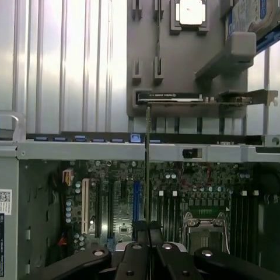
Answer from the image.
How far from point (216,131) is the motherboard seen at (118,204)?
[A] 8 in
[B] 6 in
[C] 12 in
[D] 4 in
A
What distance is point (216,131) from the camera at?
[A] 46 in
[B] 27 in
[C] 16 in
C
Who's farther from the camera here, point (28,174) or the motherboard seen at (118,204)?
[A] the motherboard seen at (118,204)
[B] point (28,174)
A
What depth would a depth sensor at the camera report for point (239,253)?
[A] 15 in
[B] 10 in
A
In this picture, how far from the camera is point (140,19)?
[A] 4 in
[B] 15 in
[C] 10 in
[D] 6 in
B
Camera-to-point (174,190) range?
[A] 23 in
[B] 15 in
B
